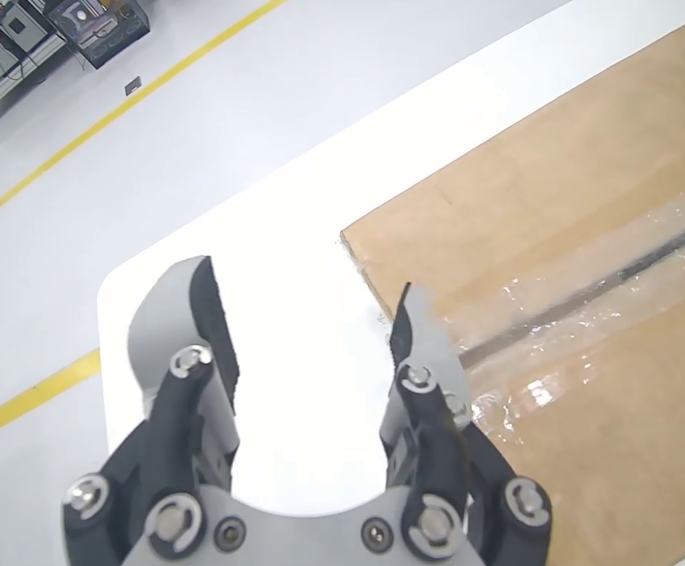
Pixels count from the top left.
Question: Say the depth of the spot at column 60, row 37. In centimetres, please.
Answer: 217.7 centimetres

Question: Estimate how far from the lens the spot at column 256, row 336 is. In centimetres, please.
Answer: 43.0 centimetres

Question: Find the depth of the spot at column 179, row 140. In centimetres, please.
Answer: 165.1 centimetres

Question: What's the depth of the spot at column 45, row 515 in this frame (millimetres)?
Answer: 1046 millimetres

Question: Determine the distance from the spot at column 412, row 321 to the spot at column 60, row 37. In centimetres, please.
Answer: 339.0 centimetres

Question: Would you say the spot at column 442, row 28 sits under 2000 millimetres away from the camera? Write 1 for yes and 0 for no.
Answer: 1

